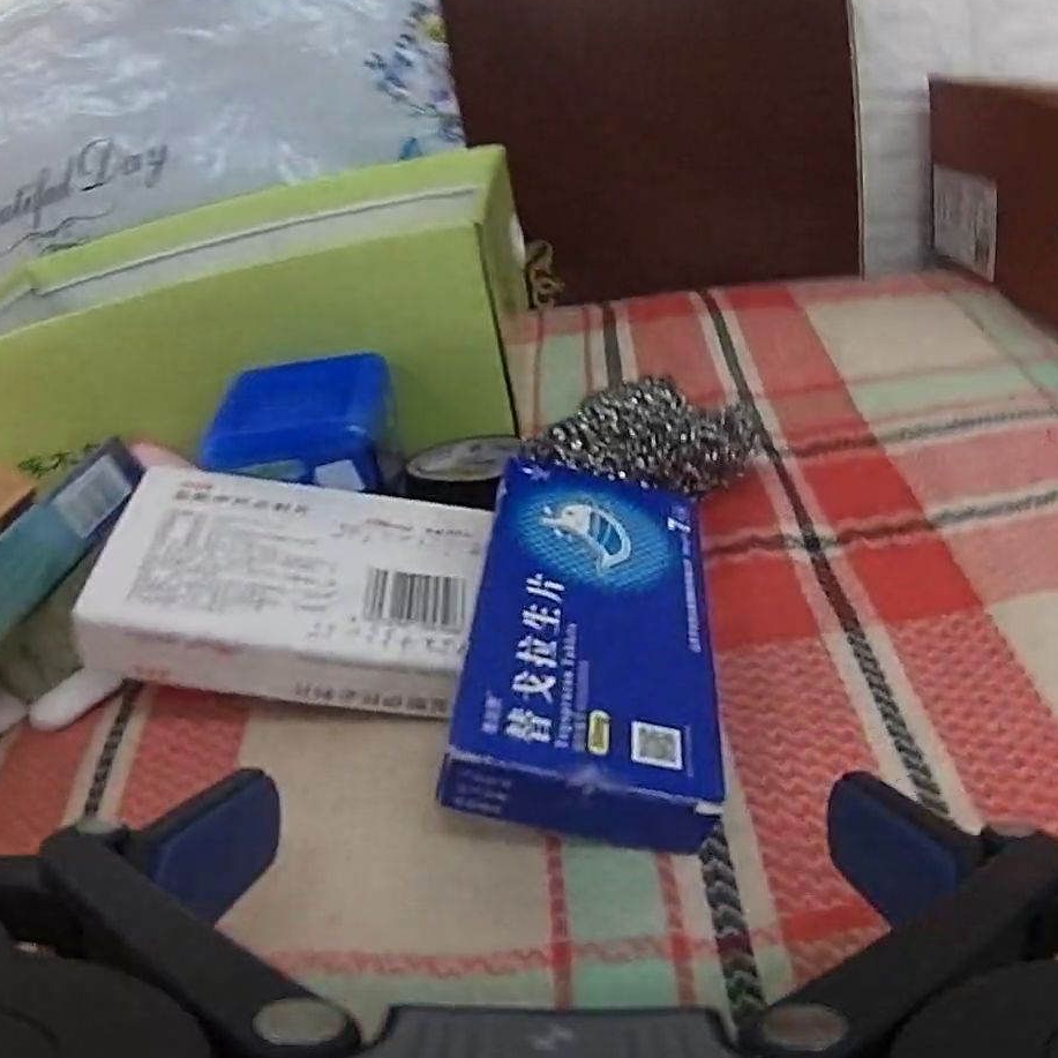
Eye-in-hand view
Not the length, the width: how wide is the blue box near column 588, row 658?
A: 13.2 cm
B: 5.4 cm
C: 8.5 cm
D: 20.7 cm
B
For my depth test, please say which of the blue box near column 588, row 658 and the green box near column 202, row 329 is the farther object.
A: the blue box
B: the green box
B
